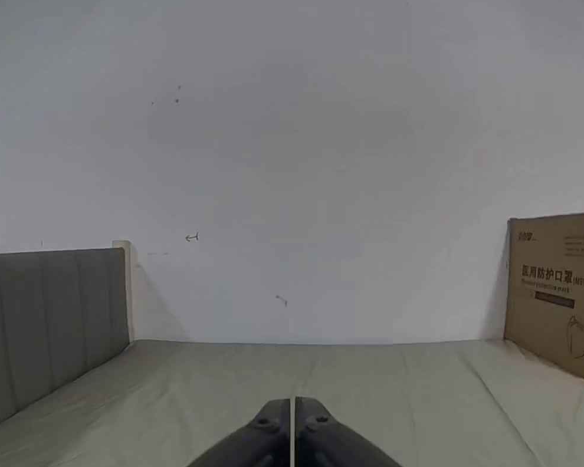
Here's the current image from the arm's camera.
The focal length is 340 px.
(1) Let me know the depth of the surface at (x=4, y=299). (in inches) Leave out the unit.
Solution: 21.1
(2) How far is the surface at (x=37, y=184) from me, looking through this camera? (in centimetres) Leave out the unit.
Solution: 122.3
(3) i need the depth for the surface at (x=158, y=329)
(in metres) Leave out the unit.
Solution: 1.195
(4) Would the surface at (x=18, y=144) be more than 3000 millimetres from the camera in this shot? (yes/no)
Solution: No
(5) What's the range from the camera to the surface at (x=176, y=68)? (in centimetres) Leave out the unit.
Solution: 122.7
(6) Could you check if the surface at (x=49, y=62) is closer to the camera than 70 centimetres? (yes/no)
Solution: No
